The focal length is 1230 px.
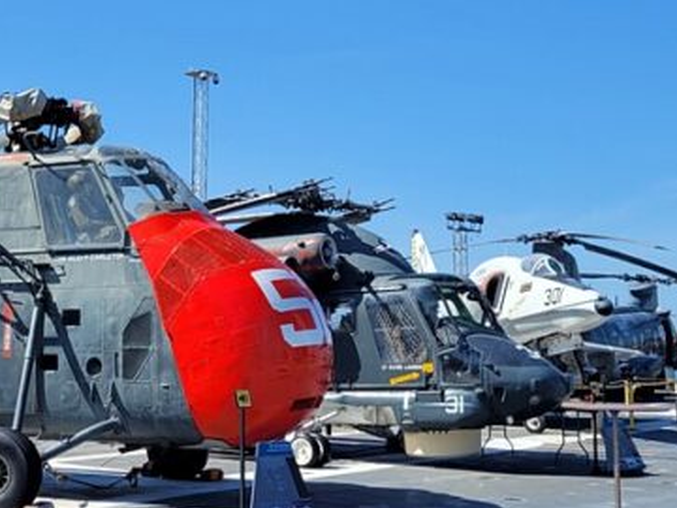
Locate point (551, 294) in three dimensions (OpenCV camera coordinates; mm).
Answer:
(4454, 835, 26843)

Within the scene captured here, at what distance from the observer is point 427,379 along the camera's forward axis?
1805 cm

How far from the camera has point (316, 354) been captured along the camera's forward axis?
12.2 meters

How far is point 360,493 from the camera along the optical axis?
587 inches

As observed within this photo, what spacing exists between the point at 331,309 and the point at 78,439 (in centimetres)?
716

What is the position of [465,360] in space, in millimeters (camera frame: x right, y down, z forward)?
(1775, 1501, 17974)

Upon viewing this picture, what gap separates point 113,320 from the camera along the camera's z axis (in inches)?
490

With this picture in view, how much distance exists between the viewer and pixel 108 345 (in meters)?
12.5

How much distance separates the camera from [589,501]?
14.4 meters

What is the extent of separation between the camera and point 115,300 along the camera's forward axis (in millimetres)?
12475

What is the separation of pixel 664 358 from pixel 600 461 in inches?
621

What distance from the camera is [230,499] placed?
13776 millimetres

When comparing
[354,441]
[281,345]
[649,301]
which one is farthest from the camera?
[649,301]

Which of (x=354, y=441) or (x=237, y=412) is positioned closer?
(x=237, y=412)

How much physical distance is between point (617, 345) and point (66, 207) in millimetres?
22506

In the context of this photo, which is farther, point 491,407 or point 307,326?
point 491,407

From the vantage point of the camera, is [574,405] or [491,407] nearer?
[574,405]

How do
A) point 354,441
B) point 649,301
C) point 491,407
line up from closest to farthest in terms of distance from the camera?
point 491,407
point 354,441
point 649,301

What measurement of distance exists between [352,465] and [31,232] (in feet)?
24.2

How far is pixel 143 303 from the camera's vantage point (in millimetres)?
12325

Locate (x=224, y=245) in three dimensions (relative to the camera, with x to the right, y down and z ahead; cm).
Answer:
(-114, -8, 1229)

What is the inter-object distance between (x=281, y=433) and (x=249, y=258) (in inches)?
68.7

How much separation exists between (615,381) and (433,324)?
14.8 metres
